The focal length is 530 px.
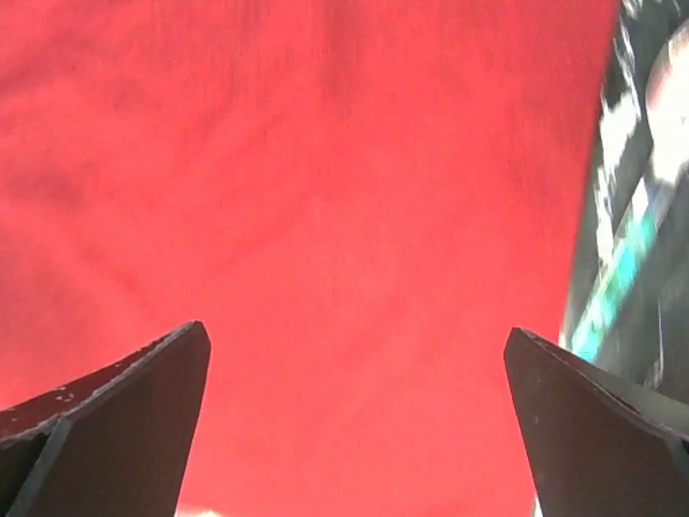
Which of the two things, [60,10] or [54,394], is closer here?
[54,394]

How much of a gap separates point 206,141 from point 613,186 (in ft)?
0.80

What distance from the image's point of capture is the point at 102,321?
0.41m

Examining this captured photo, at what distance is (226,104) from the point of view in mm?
330

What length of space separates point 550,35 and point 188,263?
10.37 inches

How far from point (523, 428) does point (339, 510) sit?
304 millimetres

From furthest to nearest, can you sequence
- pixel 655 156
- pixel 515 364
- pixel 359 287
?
pixel 359 287
pixel 655 156
pixel 515 364

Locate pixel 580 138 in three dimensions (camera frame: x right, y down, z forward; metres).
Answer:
(0.124, -0.063, 0.277)

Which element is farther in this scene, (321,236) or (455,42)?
(321,236)

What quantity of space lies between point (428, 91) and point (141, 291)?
0.808ft

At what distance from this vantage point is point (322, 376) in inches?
14.36

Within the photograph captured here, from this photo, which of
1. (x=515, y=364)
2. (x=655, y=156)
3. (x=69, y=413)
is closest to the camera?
(x=69, y=413)

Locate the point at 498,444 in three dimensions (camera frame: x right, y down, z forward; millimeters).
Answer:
(101, 122, 340)

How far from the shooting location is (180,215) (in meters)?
0.36

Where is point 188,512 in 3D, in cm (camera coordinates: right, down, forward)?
(-13.1, 21.3, 44.1)

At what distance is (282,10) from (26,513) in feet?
0.96

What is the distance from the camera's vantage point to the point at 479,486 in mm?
353

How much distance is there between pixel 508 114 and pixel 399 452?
232mm

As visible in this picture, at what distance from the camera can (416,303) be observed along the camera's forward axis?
0.33 metres

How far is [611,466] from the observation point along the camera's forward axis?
0.09 meters

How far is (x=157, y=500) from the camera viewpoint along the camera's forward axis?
0.11 m

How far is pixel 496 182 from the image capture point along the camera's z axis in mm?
296
